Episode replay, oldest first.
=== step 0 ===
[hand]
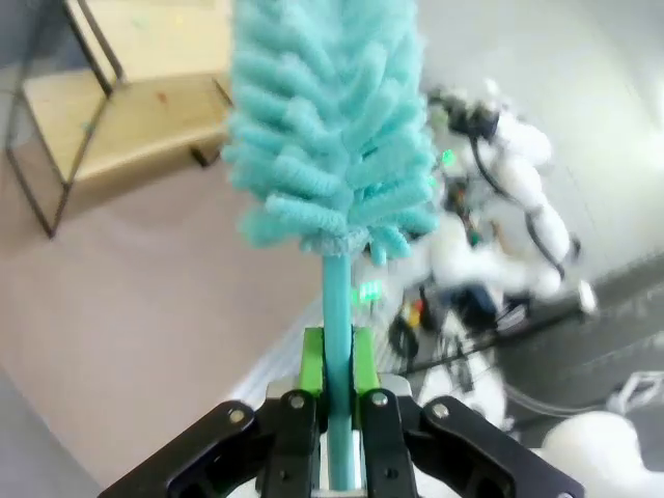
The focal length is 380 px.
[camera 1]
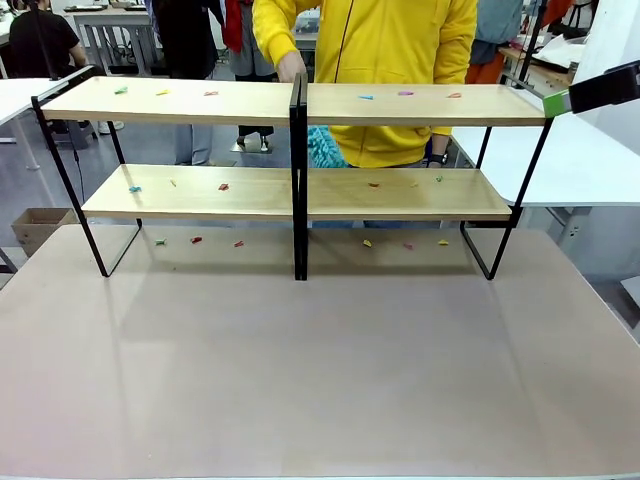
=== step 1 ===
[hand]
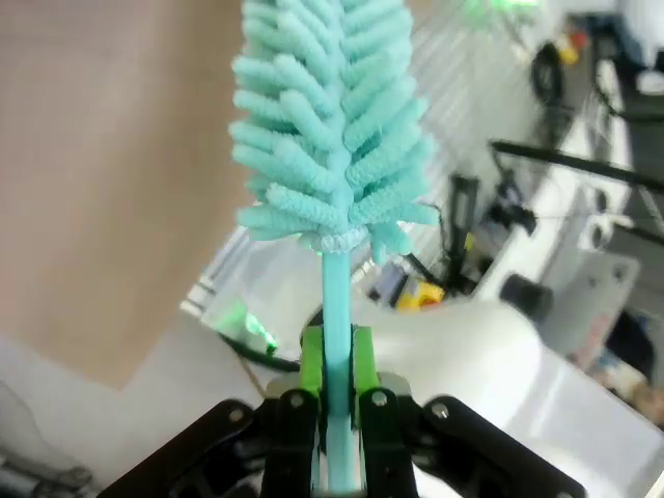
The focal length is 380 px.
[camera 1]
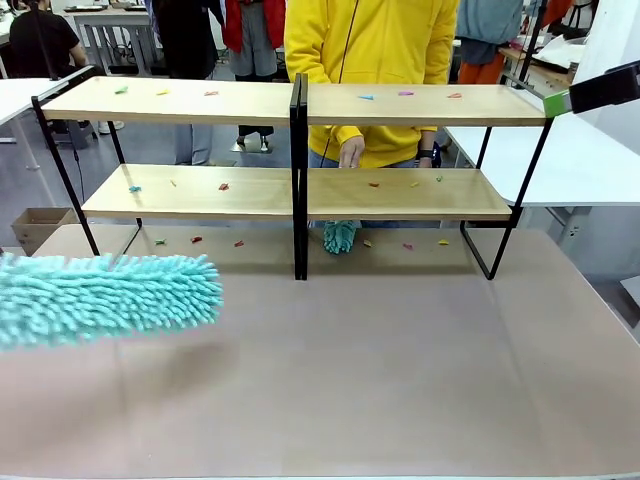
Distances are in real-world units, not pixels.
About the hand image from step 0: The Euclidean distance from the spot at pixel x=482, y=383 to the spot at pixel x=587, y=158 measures 2.8 m.
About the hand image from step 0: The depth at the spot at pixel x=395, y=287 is 1.2 m.
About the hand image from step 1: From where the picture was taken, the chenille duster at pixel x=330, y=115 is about 0.1 m away.
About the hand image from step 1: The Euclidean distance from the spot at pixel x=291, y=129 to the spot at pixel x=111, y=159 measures 0.3 m.
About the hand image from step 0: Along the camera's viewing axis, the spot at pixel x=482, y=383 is 1.4 m out.
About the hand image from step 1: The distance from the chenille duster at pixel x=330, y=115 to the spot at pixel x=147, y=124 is 0.3 m.
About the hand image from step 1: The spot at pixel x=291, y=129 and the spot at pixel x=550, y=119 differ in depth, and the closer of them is the spot at pixel x=291, y=129.
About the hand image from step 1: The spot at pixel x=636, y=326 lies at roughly 1.3 m from the camera.
